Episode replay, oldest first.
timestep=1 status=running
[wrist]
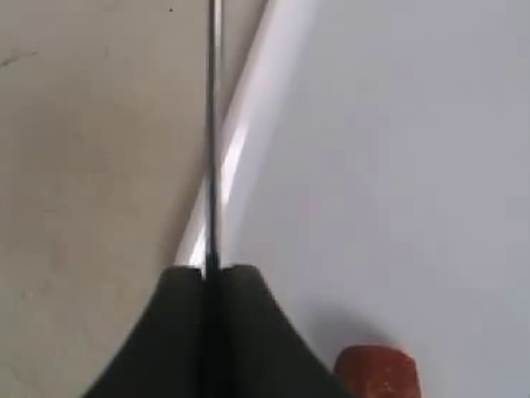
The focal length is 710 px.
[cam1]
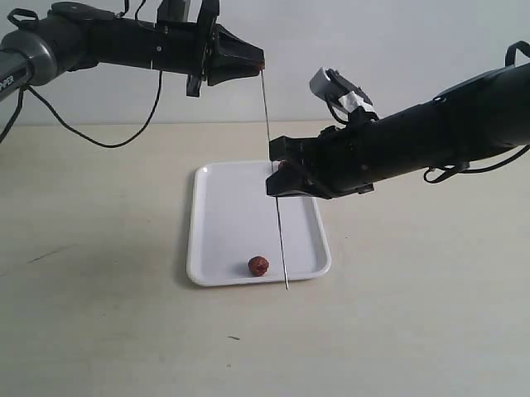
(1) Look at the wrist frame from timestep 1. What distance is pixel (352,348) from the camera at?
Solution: 23.2 cm.
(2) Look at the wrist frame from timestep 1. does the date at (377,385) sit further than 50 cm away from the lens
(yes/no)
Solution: No.
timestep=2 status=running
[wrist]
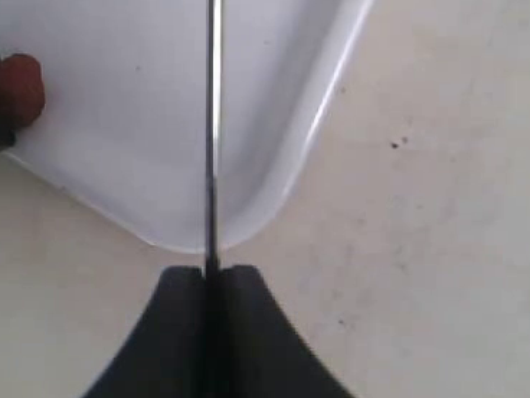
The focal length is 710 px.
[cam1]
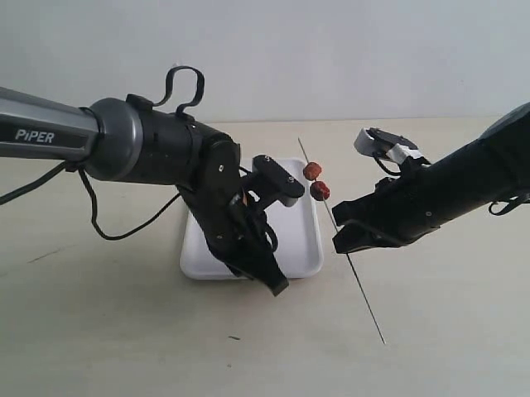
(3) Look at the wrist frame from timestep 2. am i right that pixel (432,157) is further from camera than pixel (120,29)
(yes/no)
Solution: No.
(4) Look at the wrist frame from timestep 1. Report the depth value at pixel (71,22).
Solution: 36.7 cm.
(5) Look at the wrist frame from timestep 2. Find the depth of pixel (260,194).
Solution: 17.6 cm.
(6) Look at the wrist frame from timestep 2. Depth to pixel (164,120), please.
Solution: 19.1 cm.
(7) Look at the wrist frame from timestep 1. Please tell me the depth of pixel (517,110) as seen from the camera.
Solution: 22.7 cm.
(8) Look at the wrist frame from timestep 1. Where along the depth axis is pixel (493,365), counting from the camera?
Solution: 22.1 cm.
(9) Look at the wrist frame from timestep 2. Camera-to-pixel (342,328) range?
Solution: 17.3 cm.
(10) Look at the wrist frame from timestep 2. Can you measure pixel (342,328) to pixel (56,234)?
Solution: 8.9 cm.
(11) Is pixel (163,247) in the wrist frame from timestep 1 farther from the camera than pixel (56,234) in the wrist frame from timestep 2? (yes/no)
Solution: Yes.
